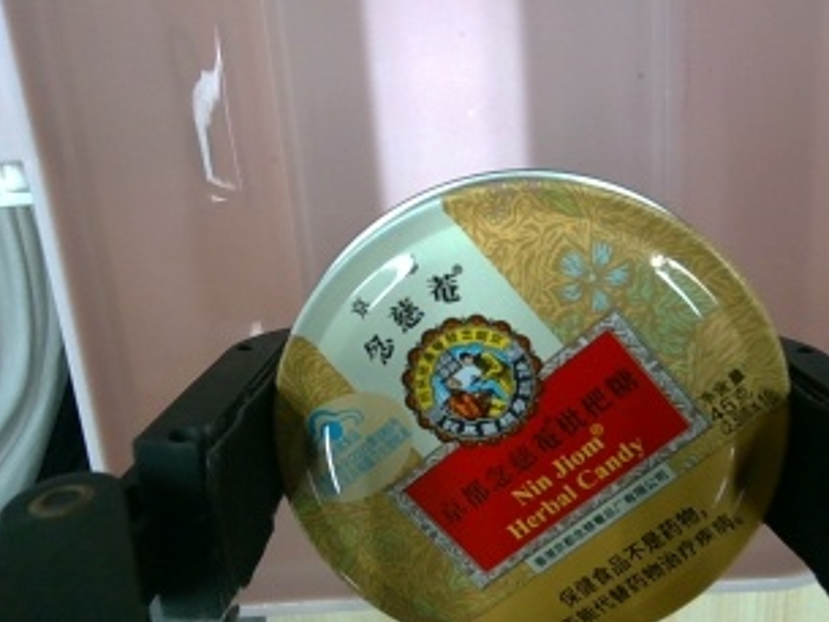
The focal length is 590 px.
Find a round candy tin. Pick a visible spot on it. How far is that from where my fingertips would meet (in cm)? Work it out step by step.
Where the fingertips would meet: pixel (507, 359), depth: about 11.2 cm
Round candy tin: pixel (531, 408), depth: about 7.0 cm
Forward = object depth - fingertip depth = 7.0 - 11.2 = -4.2 cm
Right of the fingertips: about 0.0 cm
Down from the fingertips: about 0.3 cm
Straight-line distance = sqrt(forward^2 + right^2 + down^2) = sqrt((-4.2)^2 + 0.0^2 + 0.3^2) = 4.2 cm
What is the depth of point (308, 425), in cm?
7.2
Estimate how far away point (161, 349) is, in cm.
24.0
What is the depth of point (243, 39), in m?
0.212
